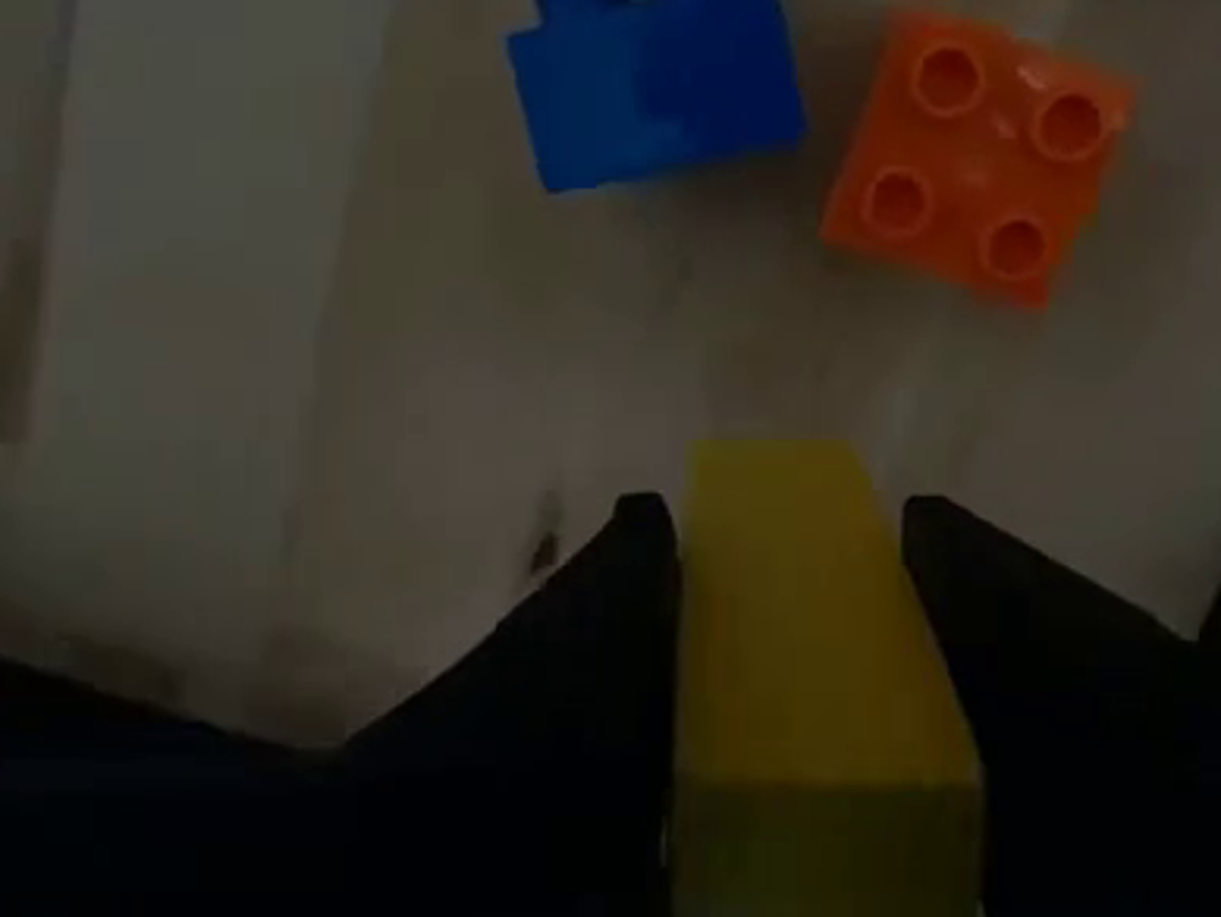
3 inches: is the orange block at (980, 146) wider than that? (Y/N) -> N
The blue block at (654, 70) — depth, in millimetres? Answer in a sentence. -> Seen from the camera, the blue block at (654, 70) lies at a depth of 114 millimetres.
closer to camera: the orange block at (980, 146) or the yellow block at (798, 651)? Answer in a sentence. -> Between the yellow block at (798, 651) and the orange block at (980, 146), the nearer to the camera turns out to be the yellow block.
